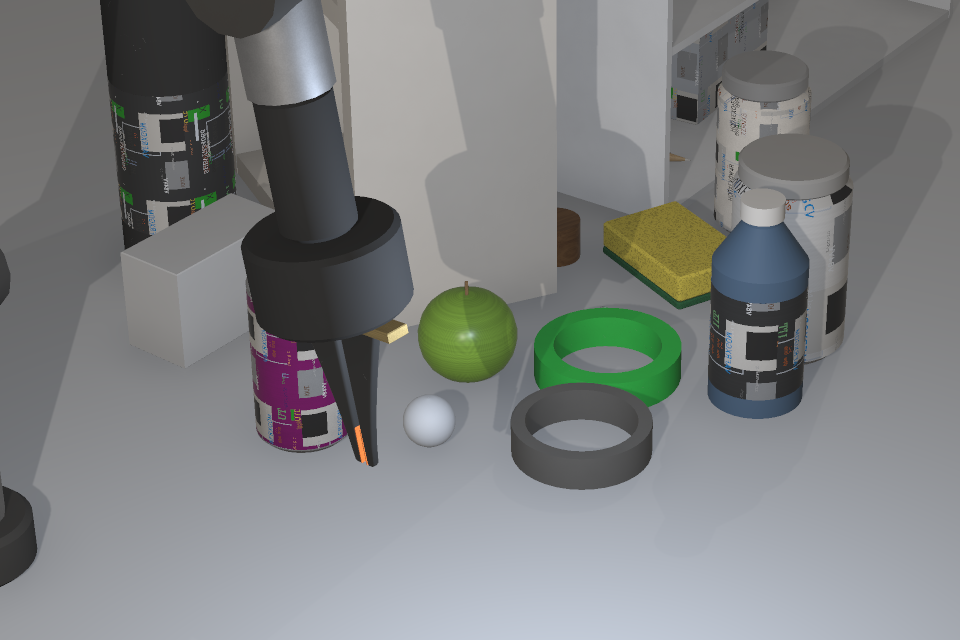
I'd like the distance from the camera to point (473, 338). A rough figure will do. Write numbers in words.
one hundred seventy-six centimetres

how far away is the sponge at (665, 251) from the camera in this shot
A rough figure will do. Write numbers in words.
one hundred ninety centimetres

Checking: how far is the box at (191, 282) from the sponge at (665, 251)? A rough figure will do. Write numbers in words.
thirty-six centimetres

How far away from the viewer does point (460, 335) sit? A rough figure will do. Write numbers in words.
one hundred seventy-six centimetres

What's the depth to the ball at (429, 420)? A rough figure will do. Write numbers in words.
one hundred seventy centimetres

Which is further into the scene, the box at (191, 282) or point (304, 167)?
the box at (191, 282)

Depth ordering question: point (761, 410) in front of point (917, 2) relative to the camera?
yep

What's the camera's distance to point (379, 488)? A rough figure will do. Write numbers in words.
one hundred sixty-eight centimetres

